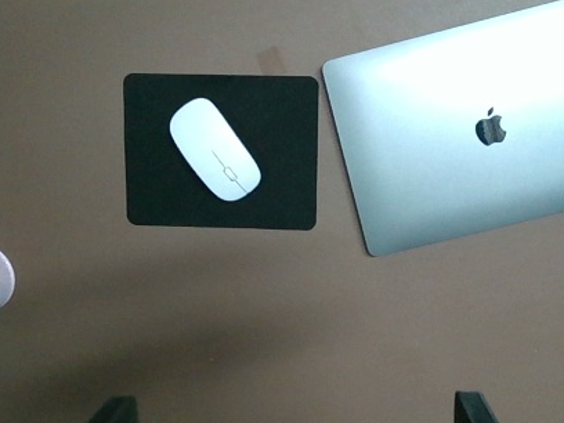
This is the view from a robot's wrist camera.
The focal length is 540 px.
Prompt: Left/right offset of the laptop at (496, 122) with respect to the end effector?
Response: 17.7 centimeters to the right

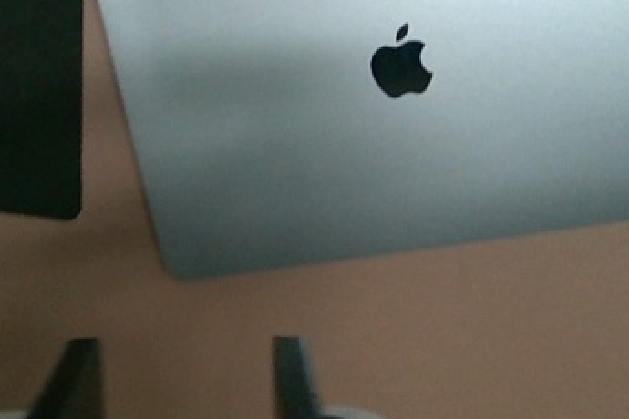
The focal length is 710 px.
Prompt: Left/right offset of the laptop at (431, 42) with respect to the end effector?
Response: 11.3 centimeters to the right

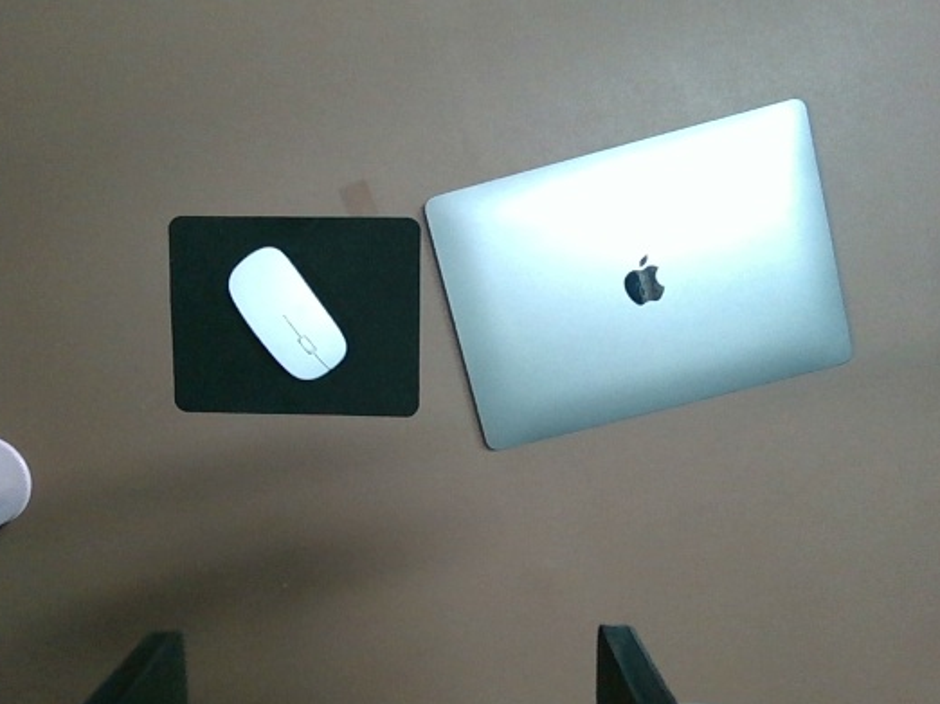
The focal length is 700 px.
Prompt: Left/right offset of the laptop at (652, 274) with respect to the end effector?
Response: 17.8 centimeters to the right

